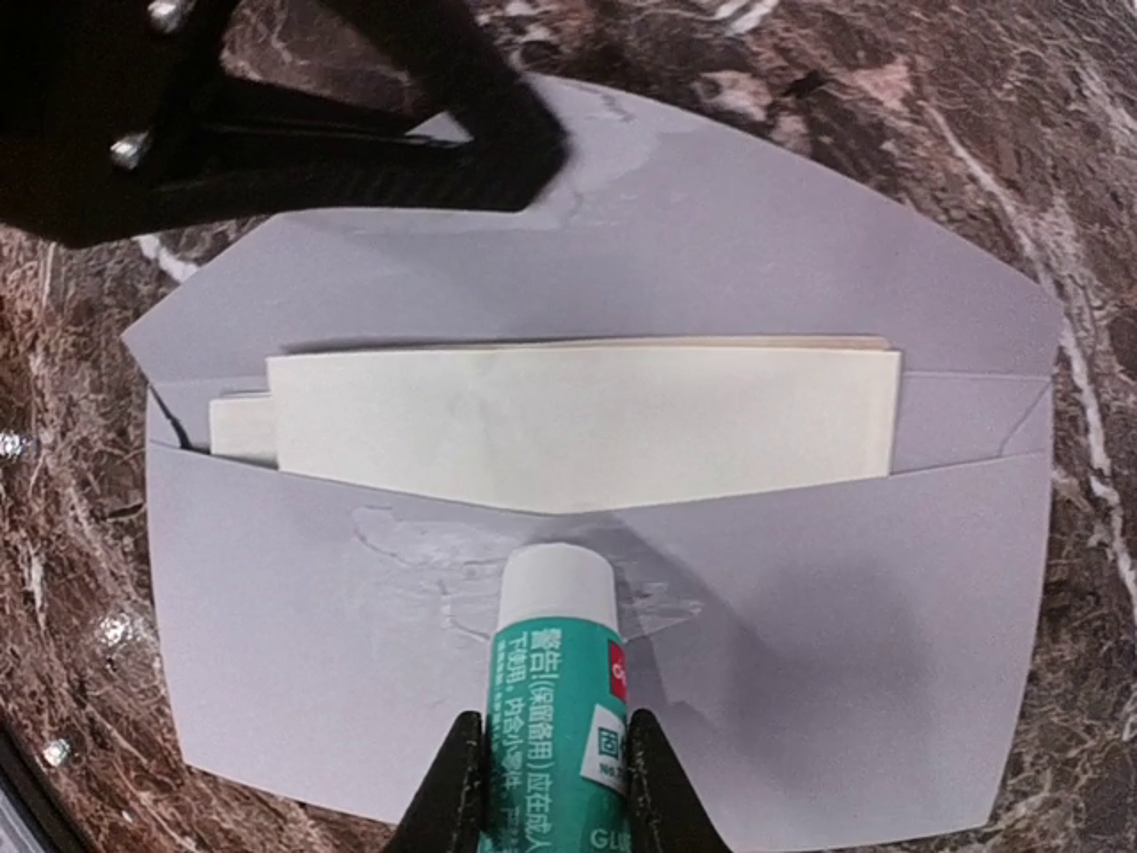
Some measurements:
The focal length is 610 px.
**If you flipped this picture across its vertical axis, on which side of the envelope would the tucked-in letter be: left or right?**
right

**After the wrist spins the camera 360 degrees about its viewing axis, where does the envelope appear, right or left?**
right

